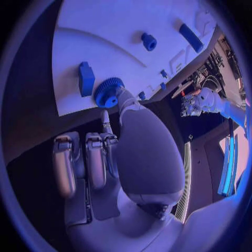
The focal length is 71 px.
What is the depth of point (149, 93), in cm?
27.9
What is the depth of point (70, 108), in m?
0.100
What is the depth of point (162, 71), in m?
0.161
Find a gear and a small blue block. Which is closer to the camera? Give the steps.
Gear: pixel (109, 91), depth: about 11.0 cm
Small blue block: pixel (86, 78), depth: about 5.3 cm
Compare the depths: 5.3 < 11.0
Closer: small blue block
